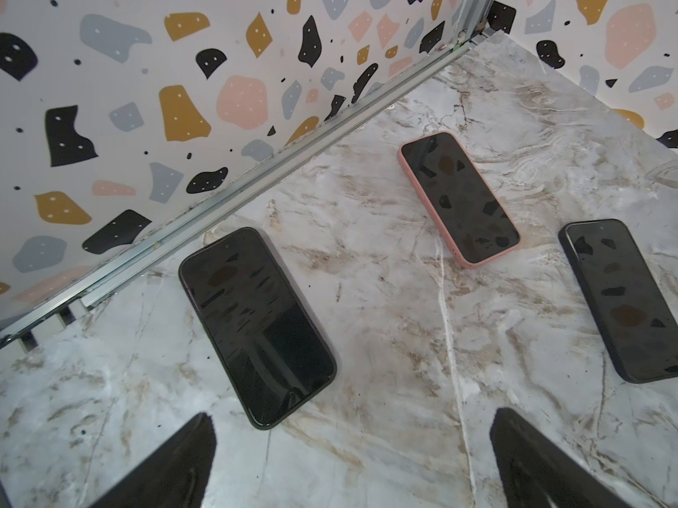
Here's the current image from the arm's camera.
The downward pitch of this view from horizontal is 64°.
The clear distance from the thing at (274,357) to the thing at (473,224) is 145 mm.
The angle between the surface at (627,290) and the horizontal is 1°.
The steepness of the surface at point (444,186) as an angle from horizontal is 1°.
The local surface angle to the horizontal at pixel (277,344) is 1°.
